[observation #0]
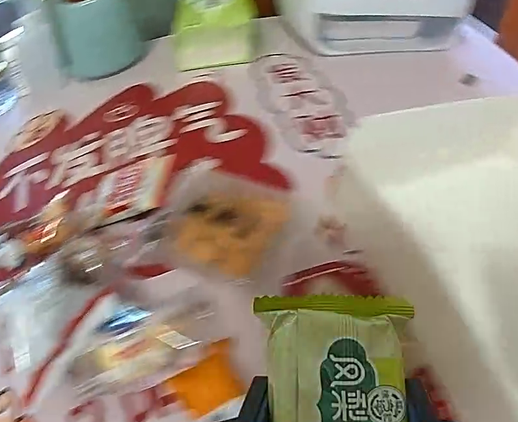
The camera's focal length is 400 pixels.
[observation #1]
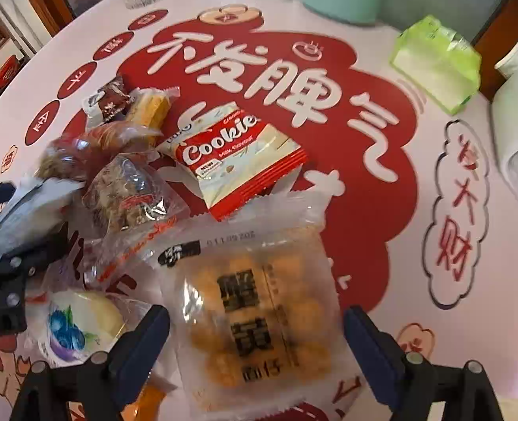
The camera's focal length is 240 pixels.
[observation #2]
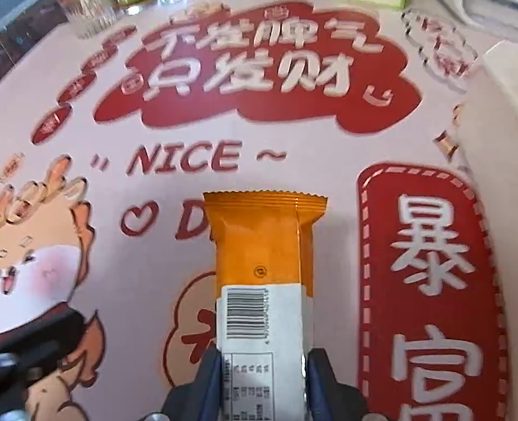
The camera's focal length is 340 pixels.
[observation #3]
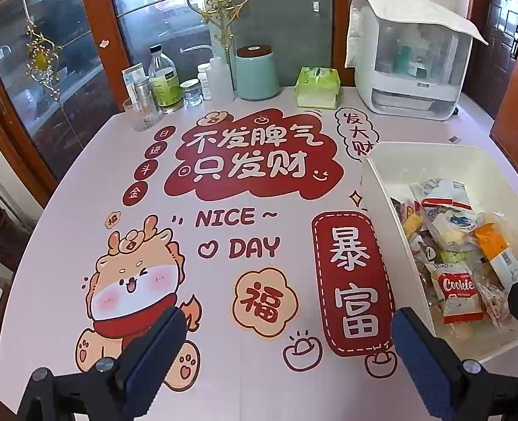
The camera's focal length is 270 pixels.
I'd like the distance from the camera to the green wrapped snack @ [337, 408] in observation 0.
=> 8.9 cm
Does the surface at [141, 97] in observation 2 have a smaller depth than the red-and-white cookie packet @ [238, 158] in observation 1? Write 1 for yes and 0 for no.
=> 0
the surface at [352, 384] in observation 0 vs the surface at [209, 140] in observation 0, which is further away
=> The surface at [209, 140] in observation 0
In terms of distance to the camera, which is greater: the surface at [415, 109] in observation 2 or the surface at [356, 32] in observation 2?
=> The surface at [356, 32] in observation 2
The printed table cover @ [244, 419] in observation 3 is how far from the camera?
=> 22.0 cm
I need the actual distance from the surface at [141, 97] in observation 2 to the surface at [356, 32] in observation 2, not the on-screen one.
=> 25.3 cm
